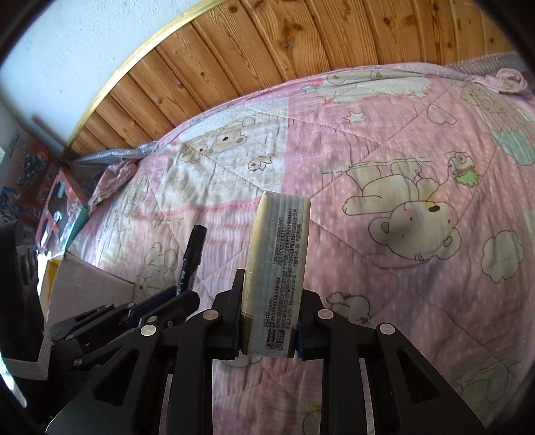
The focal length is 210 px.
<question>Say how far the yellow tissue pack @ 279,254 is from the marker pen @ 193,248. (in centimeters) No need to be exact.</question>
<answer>about 11 centimetres</answer>
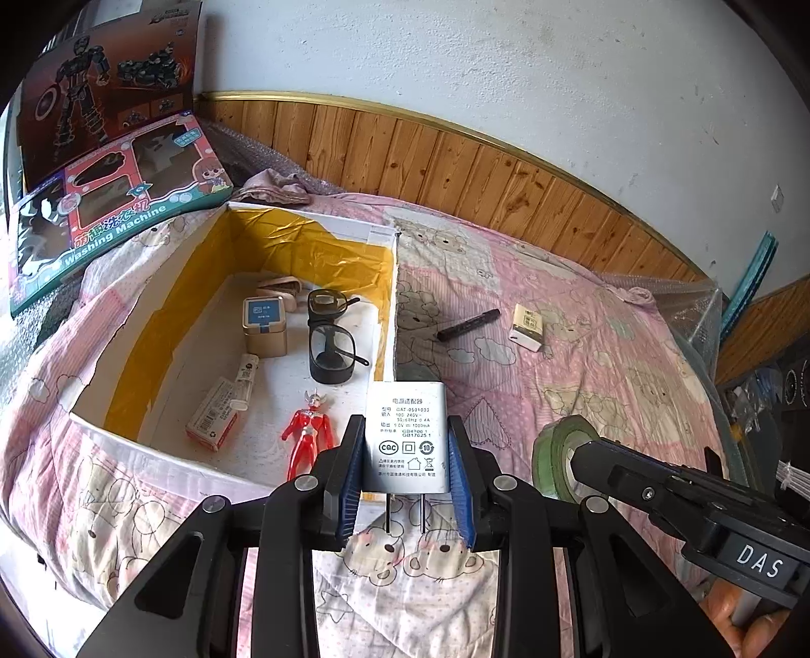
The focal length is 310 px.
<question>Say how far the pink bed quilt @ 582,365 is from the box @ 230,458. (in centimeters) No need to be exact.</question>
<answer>about 52 centimetres</answer>
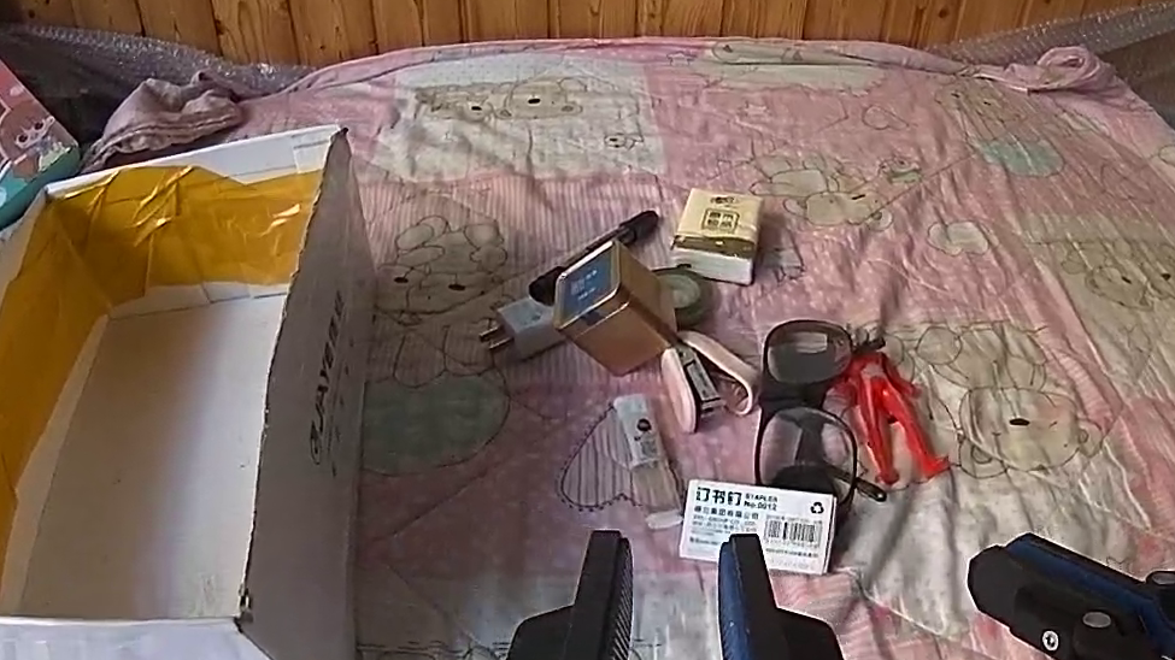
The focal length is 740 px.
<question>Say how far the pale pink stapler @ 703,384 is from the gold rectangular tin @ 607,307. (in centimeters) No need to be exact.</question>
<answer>about 7 centimetres</answer>
